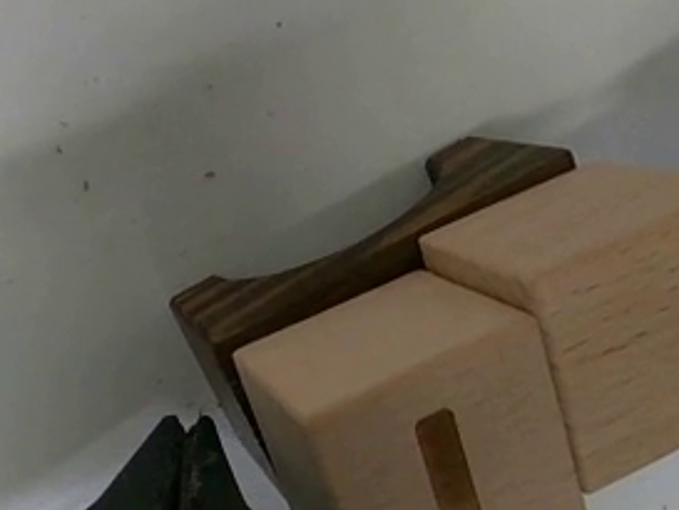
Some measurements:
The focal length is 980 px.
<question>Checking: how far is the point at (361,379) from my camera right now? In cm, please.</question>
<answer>approximately 11 centimeters</answer>
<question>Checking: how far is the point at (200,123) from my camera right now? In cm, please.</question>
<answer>approximately 15 centimeters</answer>
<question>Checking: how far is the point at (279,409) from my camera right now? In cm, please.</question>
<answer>approximately 11 centimeters</answer>
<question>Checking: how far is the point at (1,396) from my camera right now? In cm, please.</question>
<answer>approximately 15 centimeters</answer>
